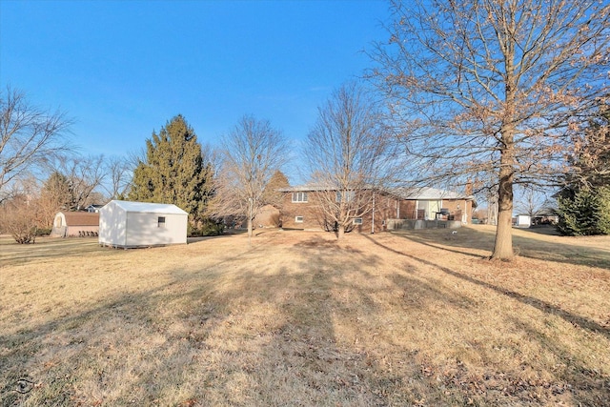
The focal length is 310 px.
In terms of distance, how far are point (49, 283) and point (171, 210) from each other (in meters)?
11.4

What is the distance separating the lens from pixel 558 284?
22.8ft

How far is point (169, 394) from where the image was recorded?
3.12m

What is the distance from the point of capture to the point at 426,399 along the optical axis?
3090 mm

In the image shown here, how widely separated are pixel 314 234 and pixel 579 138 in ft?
57.2

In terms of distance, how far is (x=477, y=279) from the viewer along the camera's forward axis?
7.75 metres

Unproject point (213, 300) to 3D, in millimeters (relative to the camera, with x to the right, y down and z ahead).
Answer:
(-1993, 2106, 6719)

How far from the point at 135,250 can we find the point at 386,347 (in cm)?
1600

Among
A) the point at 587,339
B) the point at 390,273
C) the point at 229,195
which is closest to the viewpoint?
the point at 587,339

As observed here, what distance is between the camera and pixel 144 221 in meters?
17.5

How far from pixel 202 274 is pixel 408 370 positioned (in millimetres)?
7206

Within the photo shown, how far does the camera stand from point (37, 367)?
367 cm

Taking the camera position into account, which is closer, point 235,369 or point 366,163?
point 235,369

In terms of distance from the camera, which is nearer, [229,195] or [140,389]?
[140,389]

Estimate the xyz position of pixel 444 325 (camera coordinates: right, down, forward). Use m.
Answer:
(2.27, 1.98, 5.04)

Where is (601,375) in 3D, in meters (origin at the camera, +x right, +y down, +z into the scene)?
(3.34, 1.93, 3.49)

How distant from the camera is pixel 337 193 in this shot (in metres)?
18.3

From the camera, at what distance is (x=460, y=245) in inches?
587

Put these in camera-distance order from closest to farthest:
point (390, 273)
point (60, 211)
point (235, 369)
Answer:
point (235, 369) < point (390, 273) < point (60, 211)

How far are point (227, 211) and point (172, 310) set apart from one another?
61.0 feet

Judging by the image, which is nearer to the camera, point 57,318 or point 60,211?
point 57,318

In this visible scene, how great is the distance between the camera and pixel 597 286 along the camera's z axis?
6629 millimetres

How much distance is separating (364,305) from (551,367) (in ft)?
10.1
